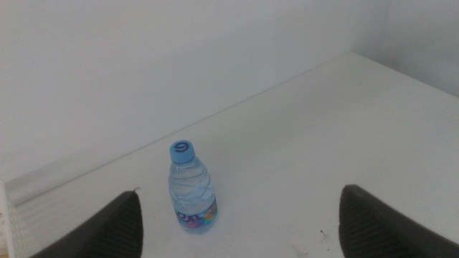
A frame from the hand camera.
**Question:** lateral delta fingertips to the bottle at (191, 188)
Use cm. Digits only. Use signs: + is right.
**Answer:** -5.4

**Question:** Could you estimate how far the bottle at (191, 188) is from the camera? Use cm. Digits only.
**Answer:** 43.9

